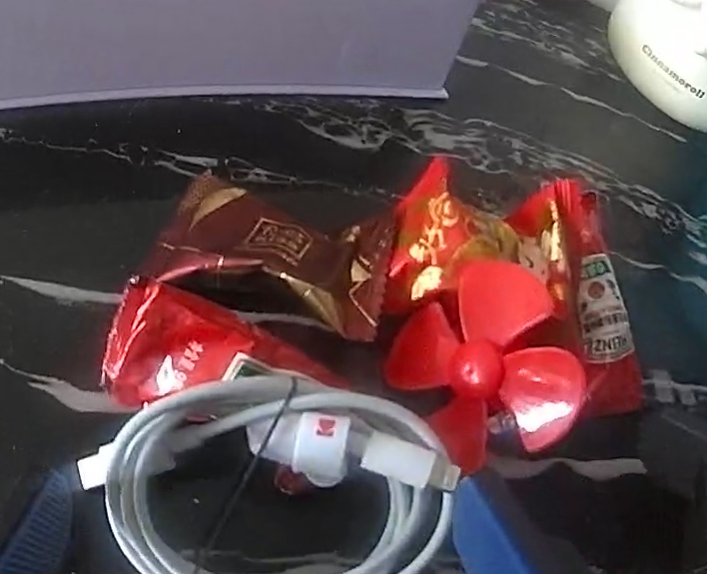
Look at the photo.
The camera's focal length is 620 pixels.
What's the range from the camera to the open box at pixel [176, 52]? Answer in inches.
7.4

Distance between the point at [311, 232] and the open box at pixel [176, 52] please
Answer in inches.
3.2

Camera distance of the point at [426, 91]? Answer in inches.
9.3

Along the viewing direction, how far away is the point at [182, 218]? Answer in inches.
6.6

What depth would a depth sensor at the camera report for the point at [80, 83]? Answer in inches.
7.3

